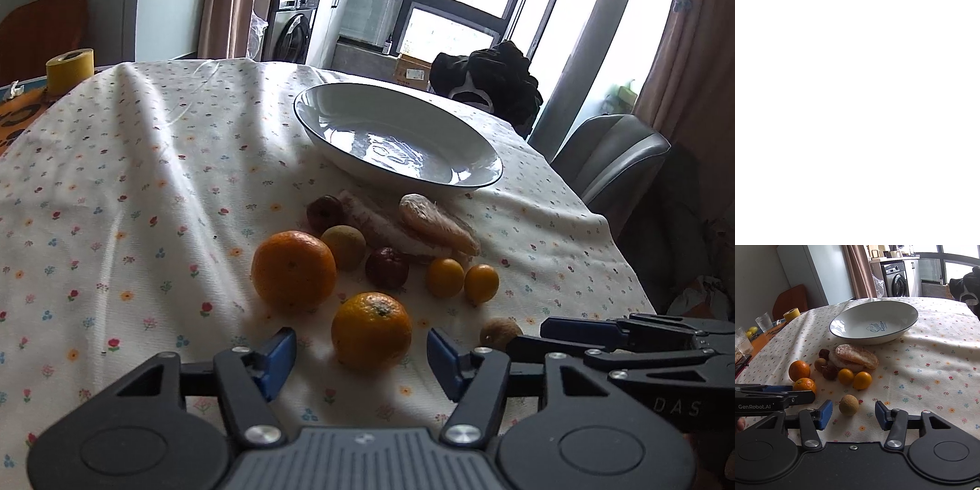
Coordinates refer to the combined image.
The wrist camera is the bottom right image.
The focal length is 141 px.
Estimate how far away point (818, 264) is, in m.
0.839
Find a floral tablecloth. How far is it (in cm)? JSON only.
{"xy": [934, 361], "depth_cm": 20.7}
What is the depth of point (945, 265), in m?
1.590
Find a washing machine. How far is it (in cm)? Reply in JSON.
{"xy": [896, 280], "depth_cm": 152.8}
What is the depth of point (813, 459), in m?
0.047
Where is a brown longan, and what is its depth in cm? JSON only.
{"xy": [849, 405], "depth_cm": 16.9}
